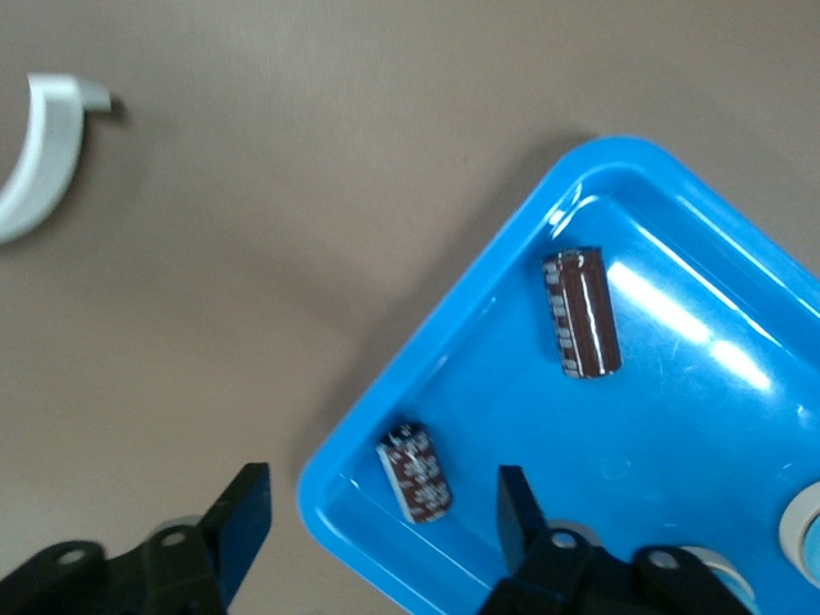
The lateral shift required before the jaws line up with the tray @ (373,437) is 1 centimetre left.
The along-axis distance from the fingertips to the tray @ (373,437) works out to 10 centimetres.
